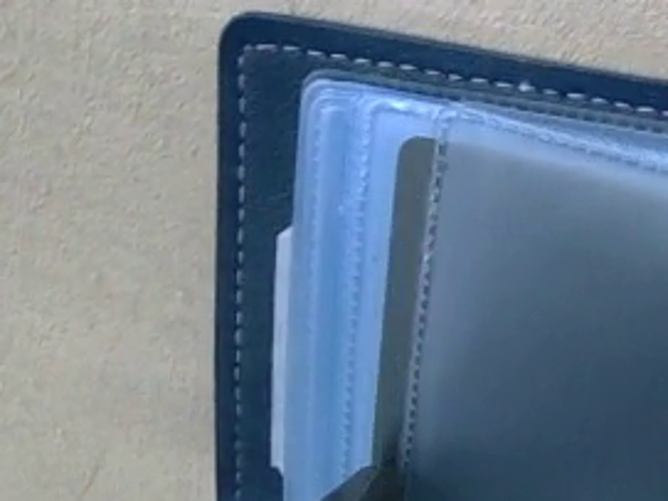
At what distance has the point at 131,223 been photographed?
0.163m

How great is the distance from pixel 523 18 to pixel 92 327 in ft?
0.260

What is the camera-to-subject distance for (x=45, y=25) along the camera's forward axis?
158mm

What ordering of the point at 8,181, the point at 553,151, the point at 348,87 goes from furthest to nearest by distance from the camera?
the point at 8,181
the point at 348,87
the point at 553,151

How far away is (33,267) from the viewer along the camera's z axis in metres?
0.171

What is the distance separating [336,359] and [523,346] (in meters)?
0.029

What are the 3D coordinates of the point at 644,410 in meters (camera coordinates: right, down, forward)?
(0.038, 0.019, 0.126)

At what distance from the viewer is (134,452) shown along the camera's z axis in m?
0.176

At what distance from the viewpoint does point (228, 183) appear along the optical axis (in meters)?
0.155

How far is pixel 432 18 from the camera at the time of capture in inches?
5.52

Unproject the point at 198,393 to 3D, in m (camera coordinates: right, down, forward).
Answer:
(-0.019, 0.022, 0.169)

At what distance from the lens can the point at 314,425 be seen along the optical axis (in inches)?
6.07

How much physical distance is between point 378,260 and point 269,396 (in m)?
0.032

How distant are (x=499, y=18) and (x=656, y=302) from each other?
0.042 metres

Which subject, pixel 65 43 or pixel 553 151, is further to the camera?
pixel 65 43

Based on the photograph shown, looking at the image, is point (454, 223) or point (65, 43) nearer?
point (454, 223)

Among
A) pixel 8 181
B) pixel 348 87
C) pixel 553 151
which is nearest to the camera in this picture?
pixel 553 151

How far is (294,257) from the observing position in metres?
0.149

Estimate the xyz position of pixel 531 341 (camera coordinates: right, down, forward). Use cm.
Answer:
(2.4, 1.1, 13.0)

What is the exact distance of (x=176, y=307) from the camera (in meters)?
0.165
